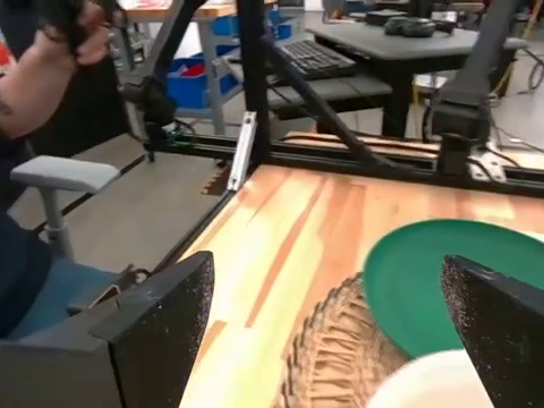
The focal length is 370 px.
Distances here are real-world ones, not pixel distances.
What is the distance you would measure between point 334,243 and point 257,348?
20.1 centimetres

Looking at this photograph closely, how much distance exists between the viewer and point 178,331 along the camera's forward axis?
0.09m

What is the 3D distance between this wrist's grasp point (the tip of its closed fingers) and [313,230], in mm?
451

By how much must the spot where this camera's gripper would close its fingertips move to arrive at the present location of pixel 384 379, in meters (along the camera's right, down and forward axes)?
(0.089, 0.146, 0.230)

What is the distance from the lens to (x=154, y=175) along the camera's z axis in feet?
8.87

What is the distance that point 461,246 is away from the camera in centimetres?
46.4

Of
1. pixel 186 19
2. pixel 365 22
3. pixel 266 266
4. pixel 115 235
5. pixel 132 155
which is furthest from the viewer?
pixel 132 155

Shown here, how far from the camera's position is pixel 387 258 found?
446 mm

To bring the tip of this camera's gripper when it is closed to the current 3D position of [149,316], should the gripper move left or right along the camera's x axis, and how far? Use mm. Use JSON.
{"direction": "left", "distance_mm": 41}

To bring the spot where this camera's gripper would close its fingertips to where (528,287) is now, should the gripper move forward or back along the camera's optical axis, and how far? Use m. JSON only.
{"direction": "back", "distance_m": 0.030}

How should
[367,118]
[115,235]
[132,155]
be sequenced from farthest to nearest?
[132,155] → [115,235] → [367,118]

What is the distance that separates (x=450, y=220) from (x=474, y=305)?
437 millimetres

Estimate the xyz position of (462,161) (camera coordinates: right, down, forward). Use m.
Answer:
(0.331, -0.074, 0.615)

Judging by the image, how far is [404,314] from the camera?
1.285 feet

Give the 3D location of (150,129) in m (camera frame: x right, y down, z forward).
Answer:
(-0.264, -0.162, 0.822)

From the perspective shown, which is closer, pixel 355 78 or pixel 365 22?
pixel 355 78

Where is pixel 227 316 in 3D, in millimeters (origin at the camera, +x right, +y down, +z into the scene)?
(-51, 130, 426)

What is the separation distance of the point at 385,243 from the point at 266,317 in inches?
6.85

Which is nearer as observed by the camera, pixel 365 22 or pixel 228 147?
pixel 228 147

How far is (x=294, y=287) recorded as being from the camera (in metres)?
0.46

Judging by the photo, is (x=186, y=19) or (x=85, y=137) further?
(x=85, y=137)

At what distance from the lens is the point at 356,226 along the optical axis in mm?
560

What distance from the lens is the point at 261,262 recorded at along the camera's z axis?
1.650 feet

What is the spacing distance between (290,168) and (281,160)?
0.082 feet

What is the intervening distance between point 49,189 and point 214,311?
63.1cm

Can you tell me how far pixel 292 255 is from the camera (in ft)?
1.67

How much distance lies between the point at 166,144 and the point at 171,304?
798 mm
